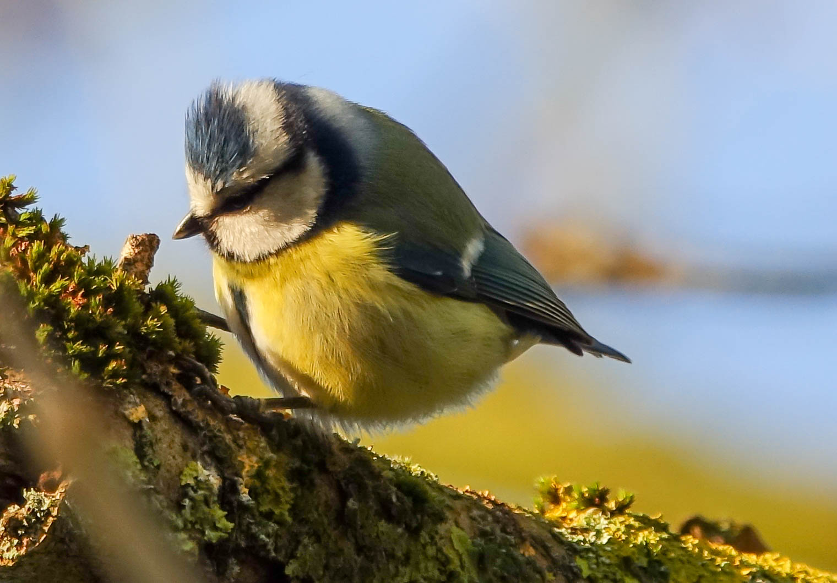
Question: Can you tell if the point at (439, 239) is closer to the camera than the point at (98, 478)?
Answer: No.

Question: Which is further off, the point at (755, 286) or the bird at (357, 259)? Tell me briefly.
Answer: Farther: the point at (755, 286)

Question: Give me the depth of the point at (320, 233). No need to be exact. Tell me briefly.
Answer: About 21 cm from the camera.

